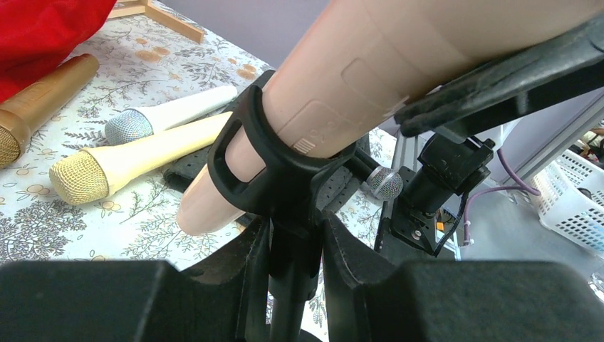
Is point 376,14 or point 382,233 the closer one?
point 376,14

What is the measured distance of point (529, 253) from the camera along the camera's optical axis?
55.4cm

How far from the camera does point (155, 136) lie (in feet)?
1.072

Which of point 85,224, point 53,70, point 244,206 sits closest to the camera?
point 244,206

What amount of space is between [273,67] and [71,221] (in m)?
0.552

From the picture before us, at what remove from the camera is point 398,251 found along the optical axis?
1.340 ft

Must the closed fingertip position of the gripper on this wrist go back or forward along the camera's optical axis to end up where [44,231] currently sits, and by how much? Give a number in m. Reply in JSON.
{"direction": "forward", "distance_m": 0.101}

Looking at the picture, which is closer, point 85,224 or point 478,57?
point 478,57

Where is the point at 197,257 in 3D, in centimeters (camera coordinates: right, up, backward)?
(-10.0, -7.9, -29.0)

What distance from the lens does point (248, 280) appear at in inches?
2.91

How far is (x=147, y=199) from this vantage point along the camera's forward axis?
31.5 cm

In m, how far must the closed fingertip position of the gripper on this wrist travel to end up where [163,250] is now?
0.191

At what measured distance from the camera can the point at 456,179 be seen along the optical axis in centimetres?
41.2

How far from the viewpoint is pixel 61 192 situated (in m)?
0.259

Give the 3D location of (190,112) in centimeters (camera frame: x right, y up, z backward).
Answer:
(-15.1, 8.3, -40.9)

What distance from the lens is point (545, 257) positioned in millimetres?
565

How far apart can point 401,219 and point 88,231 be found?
15.10 inches

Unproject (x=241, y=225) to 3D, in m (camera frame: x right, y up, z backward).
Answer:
(-0.069, -0.057, -0.340)

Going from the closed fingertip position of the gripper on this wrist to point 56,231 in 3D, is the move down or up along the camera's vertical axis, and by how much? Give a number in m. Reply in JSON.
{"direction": "down", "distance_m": 0.029}

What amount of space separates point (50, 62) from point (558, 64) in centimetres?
47.4

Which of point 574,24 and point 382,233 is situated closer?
point 574,24

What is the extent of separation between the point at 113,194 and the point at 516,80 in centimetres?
33.7

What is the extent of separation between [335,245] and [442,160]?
37.5cm

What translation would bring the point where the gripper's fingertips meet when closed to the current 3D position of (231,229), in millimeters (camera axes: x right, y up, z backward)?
(-76, -41, -180)

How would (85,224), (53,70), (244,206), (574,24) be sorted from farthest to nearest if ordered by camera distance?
(53,70), (85,224), (244,206), (574,24)

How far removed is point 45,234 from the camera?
0.819 ft

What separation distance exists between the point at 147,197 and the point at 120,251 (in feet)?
0.219
